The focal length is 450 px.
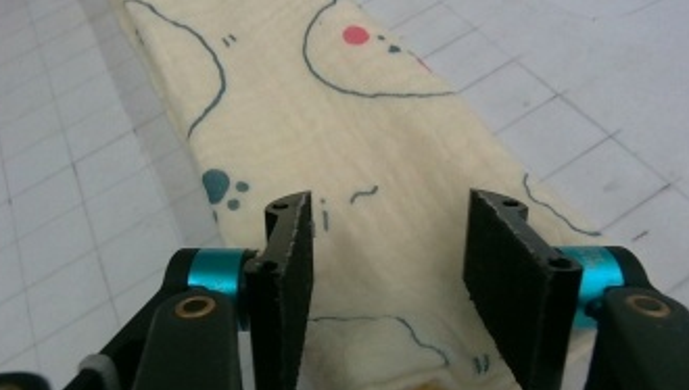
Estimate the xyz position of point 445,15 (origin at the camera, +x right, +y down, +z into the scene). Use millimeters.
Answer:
(36, -64, 163)

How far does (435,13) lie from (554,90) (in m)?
0.053

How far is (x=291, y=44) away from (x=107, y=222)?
0.080 m

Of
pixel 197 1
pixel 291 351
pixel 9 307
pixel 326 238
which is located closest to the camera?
pixel 291 351

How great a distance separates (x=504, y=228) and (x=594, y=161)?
0.064m

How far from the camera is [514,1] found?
16.0cm

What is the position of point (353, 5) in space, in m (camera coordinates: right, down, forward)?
(0.003, -0.058, 0.142)

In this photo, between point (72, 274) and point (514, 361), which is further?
point (72, 274)

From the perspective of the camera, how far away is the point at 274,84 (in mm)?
132

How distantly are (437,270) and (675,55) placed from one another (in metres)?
0.109

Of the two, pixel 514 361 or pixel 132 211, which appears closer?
pixel 514 361

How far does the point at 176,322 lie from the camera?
6.2 cm

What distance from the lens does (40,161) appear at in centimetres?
16.2

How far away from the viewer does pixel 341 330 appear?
7.8cm

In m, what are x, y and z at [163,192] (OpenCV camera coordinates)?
(-0.058, -0.001, 0.144)

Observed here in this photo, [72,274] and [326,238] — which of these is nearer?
[326,238]

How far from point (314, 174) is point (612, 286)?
0.212ft

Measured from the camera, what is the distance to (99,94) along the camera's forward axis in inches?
6.88

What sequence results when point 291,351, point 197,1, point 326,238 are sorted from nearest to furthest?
1. point 291,351
2. point 326,238
3. point 197,1

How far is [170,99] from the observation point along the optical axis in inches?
5.32

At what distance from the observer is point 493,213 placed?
0.263 ft

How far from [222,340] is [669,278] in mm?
103

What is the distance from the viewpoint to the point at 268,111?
0.418ft
